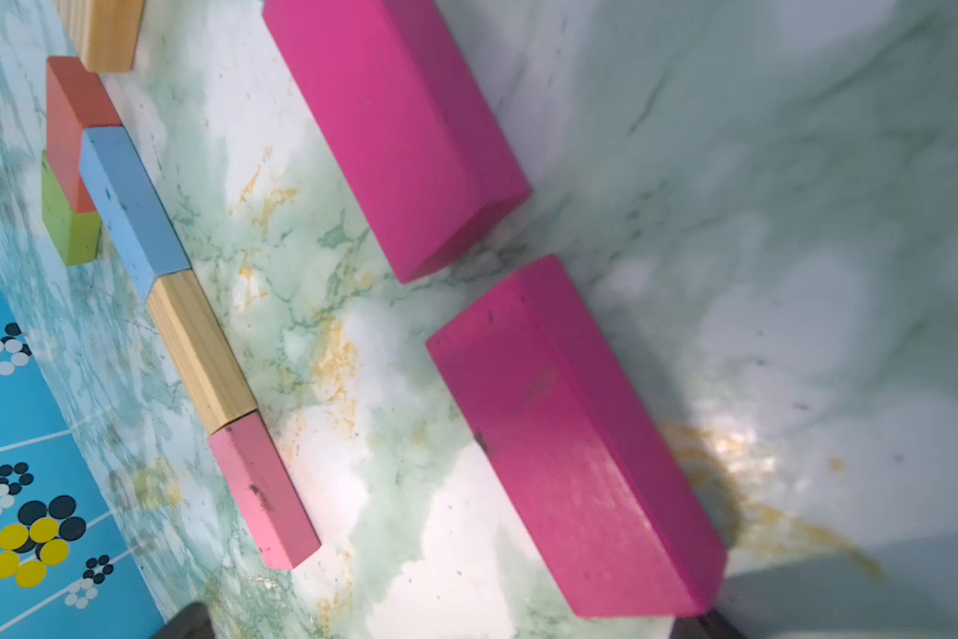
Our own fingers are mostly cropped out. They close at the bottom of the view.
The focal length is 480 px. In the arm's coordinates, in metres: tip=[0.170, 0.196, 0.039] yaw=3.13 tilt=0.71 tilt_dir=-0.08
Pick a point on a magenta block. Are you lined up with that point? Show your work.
Magenta block: pixel (351, 15)
Where the gripper would land if it went straight down: (524, 533)
Error right in the picture ~ -0.034 m
Error up in the picture ~ 0.102 m
Picture right, in the arm's axes = (cos(yaw), sin(yaw)) = (cos(3.13), sin(3.13)) = (-1.000, 0.012)
Picture up, in the arm's axes = (-sin(yaw), cos(yaw)) = (-0.012, -1.000)
Move = error right * picture right + error up * picture up = -0.034 * (-1.000, 0.012) + 0.102 * (-0.012, -1.000) = (0.033, -0.102) m
Target = tip + move = (0.170, 0.196) + (0.033, -0.102) = (0.203, 0.094) m
Distance to move = sqrt(0.033**2 + (-0.102)**2) = 0.107 m
Lined up (within 0.02 m)? 0.107 >= 0.02, so no
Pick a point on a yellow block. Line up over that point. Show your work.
Yellow block: pixel (194, 338)
Where the gripper would land if it went straight down: (524, 533)
Error right in the picture ~ -0.142 m
Error up in the picture ~ 0.013 m
Picture right, in the arm's axes = (cos(yaw), sin(yaw)) = (cos(3.13), sin(3.13)) = (-1.000, 0.012)
Picture up, in the arm's axes = (-sin(yaw), cos(yaw)) = (-0.012, -1.000)
Move = error right * picture right + error up * picture up = -0.142 * (-1.000, 0.012) + 0.013 * (-0.012, -1.000) = (0.142, -0.015) m
Target = tip + move = (0.170, 0.196) + (0.142, -0.015) = (0.312, 0.181) m
Distance to move = sqrt(0.142**2 + (-0.015)**2) = 0.143 m
Lined up already (within 0.02 m)? 0.143 >= 0.02, so no
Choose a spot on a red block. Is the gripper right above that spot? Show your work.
Red block: pixel (79, 102)
Where the gripper would land if it went straight down: (524, 533)
Error right in the picture ~ -0.201 m
Error up in the picture ~ 0.092 m
Picture right, in the arm's axes = (cos(yaw), sin(yaw)) = (cos(3.13), sin(3.13)) = (-1.000, 0.012)
Picture up, in the arm's axes = (-sin(yaw), cos(yaw)) = (-0.012, -1.000)
Move = error right * picture right + error up * picture up = -0.201 * (-1.000, 0.012) + 0.092 * (-0.012, -1.000) = (0.200, -0.094) m
Target = tip + move = (0.170, 0.196) + (0.200, -0.094) = (0.370, 0.102) m
Distance to move = sqrt(0.200**2 + (-0.094)**2) = 0.221 m
Lined up (within 0.02 m)? 0.221 >= 0.02, so no
